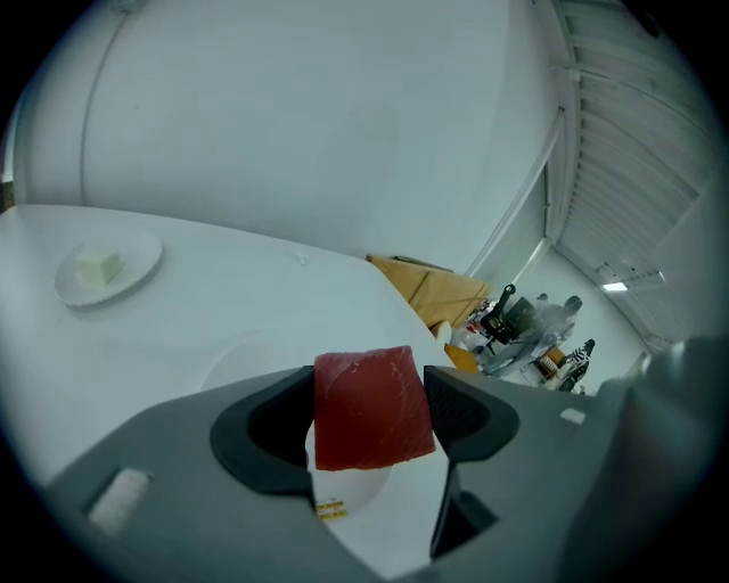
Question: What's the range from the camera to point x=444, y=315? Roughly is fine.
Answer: 138 centimeters

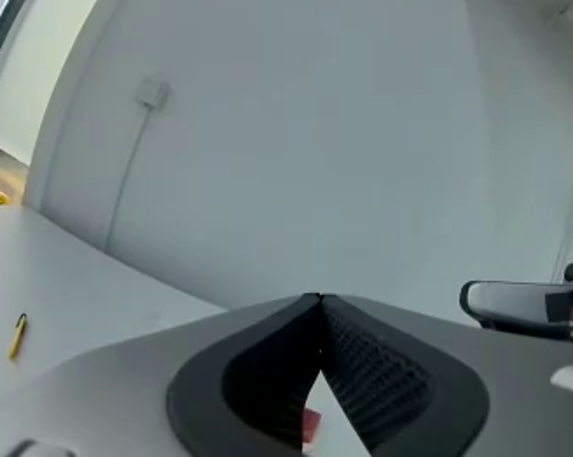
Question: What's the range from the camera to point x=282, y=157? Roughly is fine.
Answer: 75 centimeters

